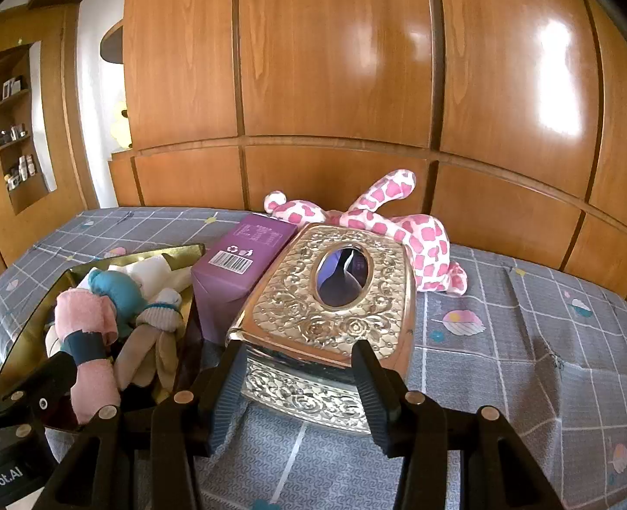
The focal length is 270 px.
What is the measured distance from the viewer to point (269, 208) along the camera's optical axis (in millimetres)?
346

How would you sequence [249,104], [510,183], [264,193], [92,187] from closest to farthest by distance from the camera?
1. [510,183]
2. [249,104]
3. [264,193]
4. [92,187]

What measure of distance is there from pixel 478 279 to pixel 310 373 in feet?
1.169

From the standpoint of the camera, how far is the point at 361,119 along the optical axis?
0.436m

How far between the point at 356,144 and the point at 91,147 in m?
1.917

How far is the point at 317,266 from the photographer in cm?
20.6

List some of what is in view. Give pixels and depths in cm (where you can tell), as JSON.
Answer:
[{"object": "pink-spotted plush", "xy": [417, 236], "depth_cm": 27.0}, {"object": "grey checked sheet", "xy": [521, 340], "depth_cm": 26.5}, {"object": "tray", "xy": [35, 327]}, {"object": "ornate silver tissue box", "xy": [339, 301], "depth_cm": 17.8}]

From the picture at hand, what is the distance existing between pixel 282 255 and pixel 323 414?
12.9cm

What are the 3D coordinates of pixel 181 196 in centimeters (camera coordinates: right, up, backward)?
(-34.9, 16.1, -63.7)

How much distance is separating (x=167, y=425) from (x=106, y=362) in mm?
183

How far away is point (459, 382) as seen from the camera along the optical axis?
8.96 inches

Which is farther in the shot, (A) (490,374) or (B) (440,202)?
(B) (440,202)

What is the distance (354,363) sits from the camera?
107 mm

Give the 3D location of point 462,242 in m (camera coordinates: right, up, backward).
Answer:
(0.310, 0.031, -0.491)

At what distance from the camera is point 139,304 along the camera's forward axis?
0.262 m

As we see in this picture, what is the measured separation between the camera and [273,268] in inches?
8.17

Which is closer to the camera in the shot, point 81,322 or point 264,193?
point 81,322

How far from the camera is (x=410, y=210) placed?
49.8 cm
